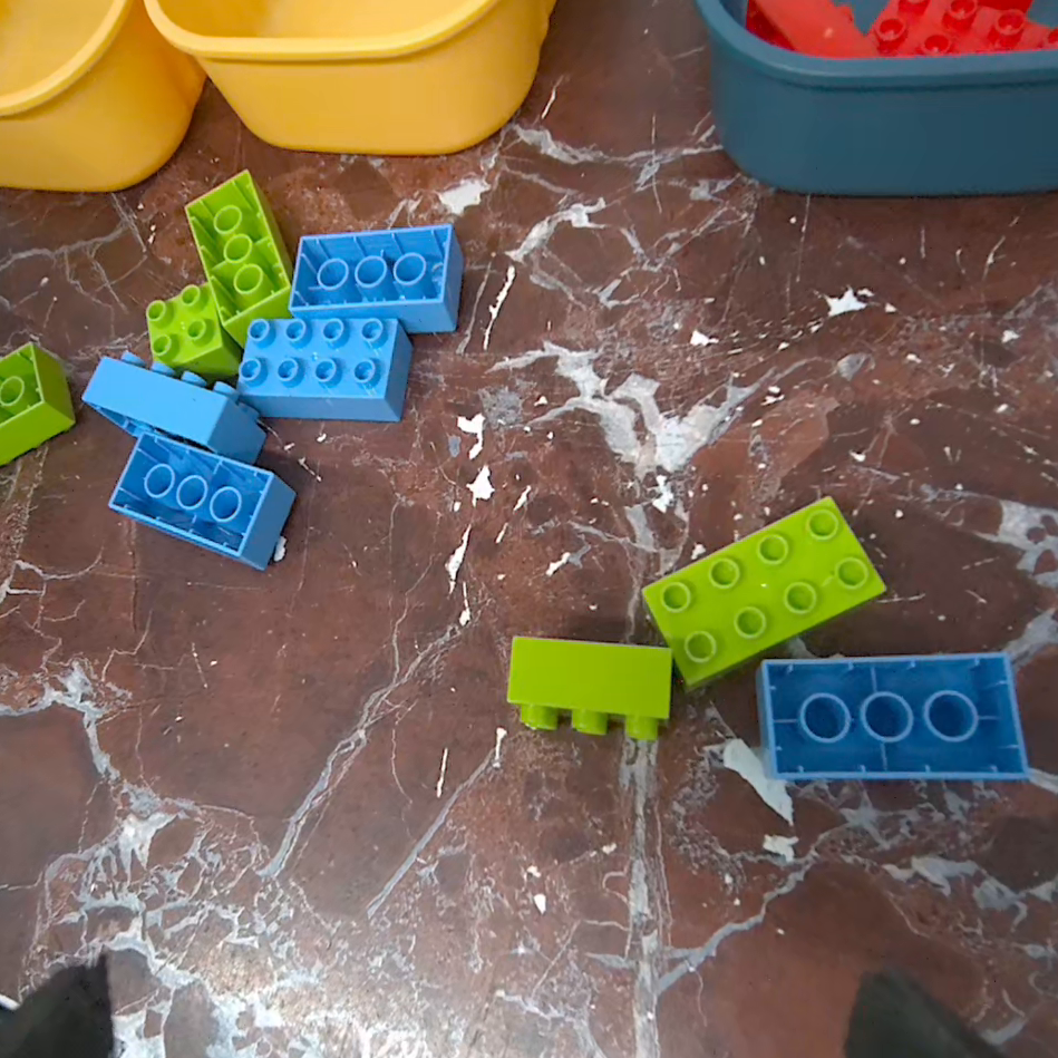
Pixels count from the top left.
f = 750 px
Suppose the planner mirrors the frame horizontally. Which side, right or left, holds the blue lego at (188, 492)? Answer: right
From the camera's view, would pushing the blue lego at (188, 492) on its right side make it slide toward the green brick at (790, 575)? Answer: no
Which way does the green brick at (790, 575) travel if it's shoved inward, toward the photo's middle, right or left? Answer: left
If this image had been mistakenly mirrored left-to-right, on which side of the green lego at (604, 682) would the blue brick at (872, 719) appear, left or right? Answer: left
